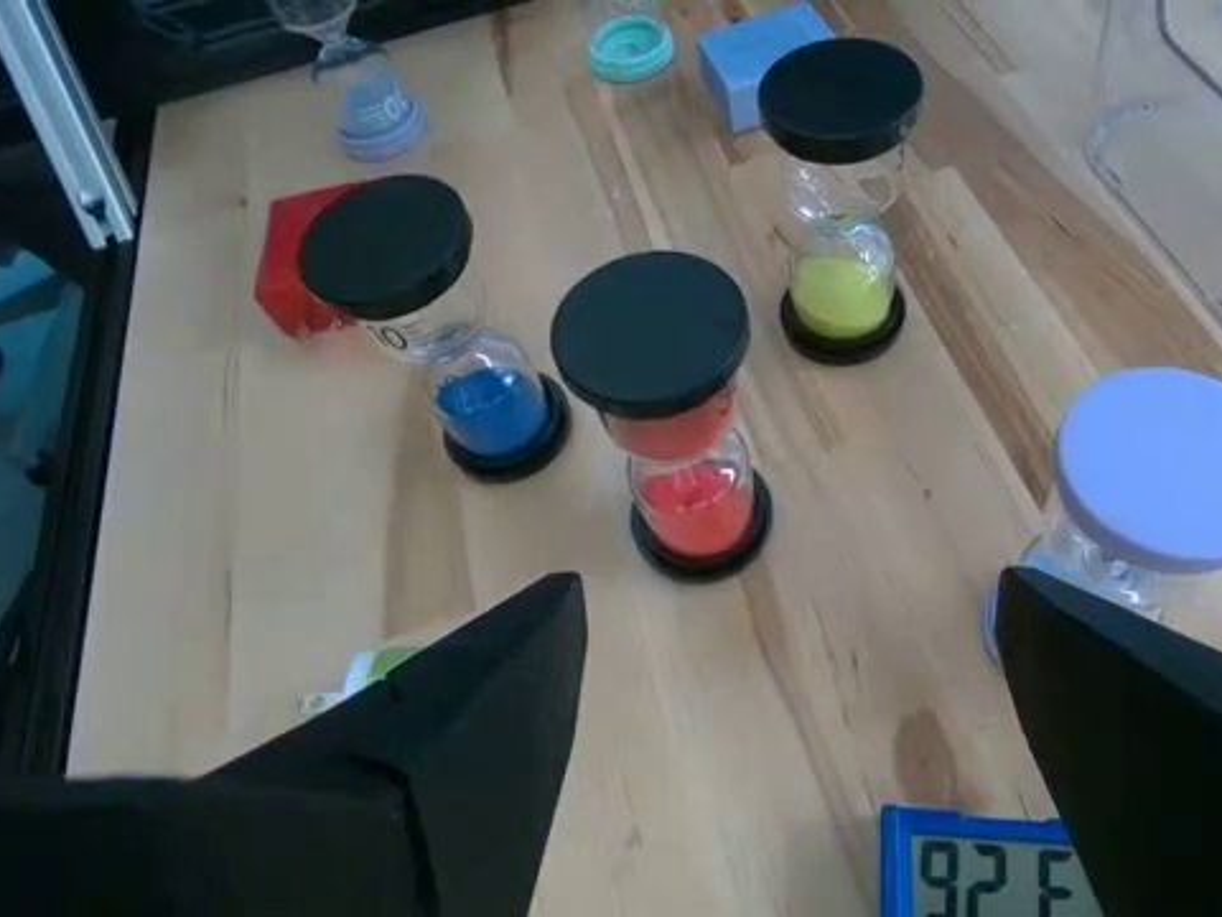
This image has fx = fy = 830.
Someone behind the camera has a finger on the top cap at [388, 243]. Should I tell them to slide it right or left to reach the blue timer?
right
Which way should the wrist camera pan, left or right, to bring the blue timer to the middle of the image?
right
Which side, left or right, should the arm veer to avoid clipping the top cap at [388, 243]?
right
